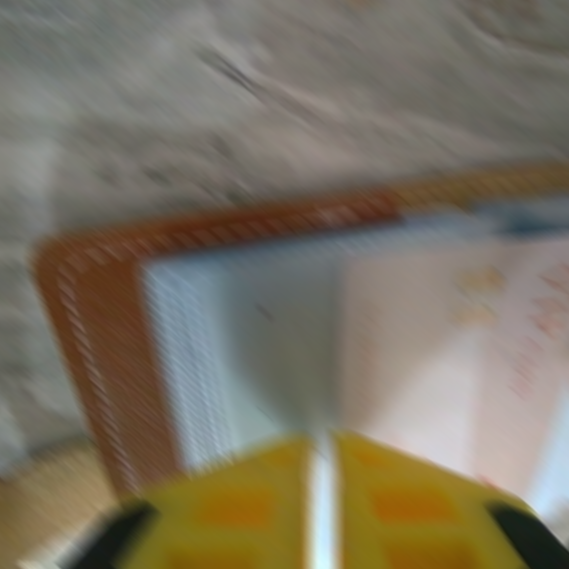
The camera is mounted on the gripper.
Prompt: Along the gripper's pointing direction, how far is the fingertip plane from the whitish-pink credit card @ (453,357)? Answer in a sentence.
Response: I'd say 1.2 cm.

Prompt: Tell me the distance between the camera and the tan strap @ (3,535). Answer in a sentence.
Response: That's 8.4 cm.

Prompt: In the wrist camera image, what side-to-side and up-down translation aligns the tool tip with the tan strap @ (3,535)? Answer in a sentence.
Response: 5.9 cm left and 0.6 cm down should do it.

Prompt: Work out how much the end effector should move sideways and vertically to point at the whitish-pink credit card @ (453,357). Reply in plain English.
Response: Needs 2.7 cm right and 1.7 cm up to point at the whitish-pink credit card @ (453,357).

